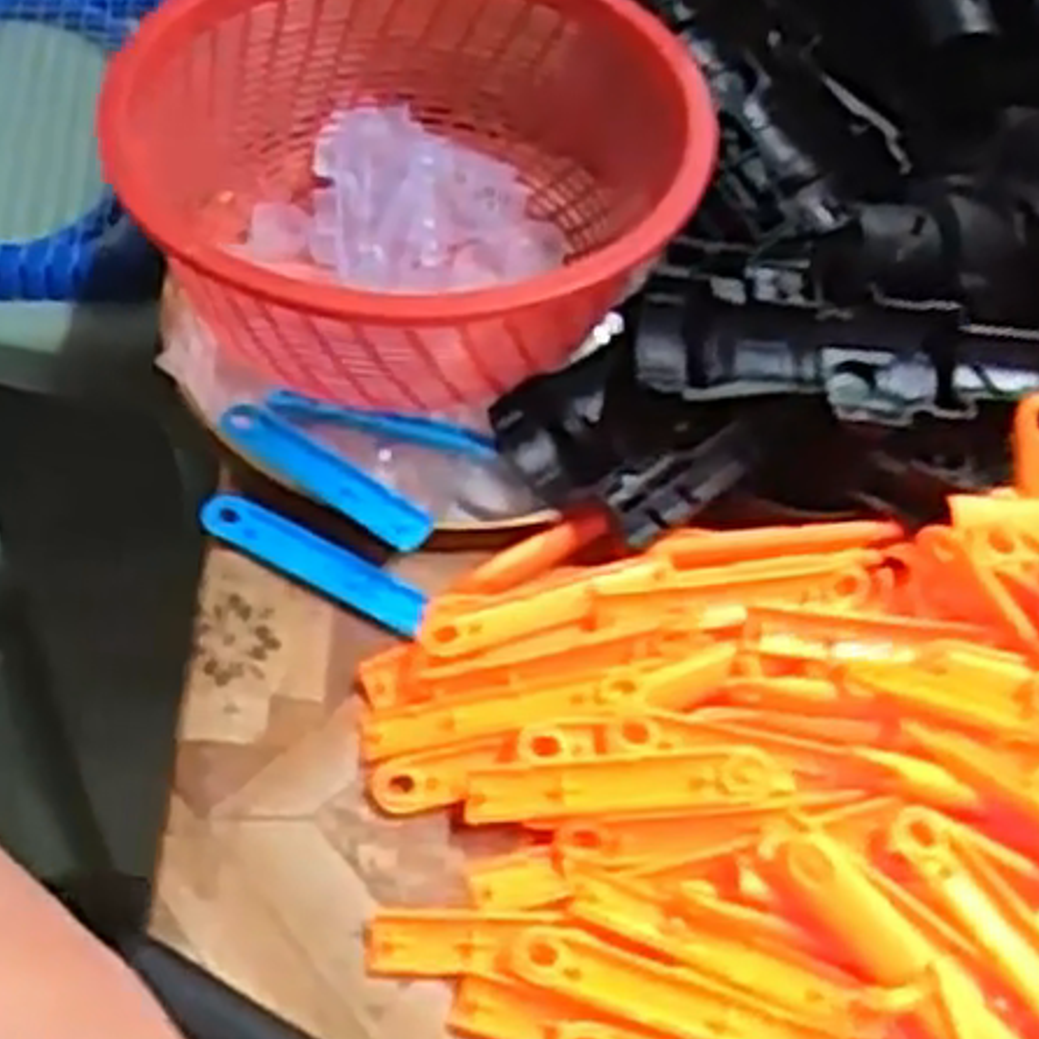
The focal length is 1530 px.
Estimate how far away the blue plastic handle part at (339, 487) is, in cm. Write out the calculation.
Edges: (225, 413), (425, 541)
True span ≈ 7.0 cm
Apparent span = √((425 − 225)² + (541 − 413)²) = 237 px
Depth = focal length × true span ÷ apparent span = 1530 × 7.0 ÷ 237 = 45.2 cm
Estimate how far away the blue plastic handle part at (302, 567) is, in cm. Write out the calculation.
Edges: (204, 505), (422, 618)
True span ≈ 7.2 cm
Apparent span = √((422 − 204)² + (618 − 505)²) = 246 px
Depth = focal length × true span ÷ apparent span = 1530 × 7.2 ÷ 246 = 44.8 cm
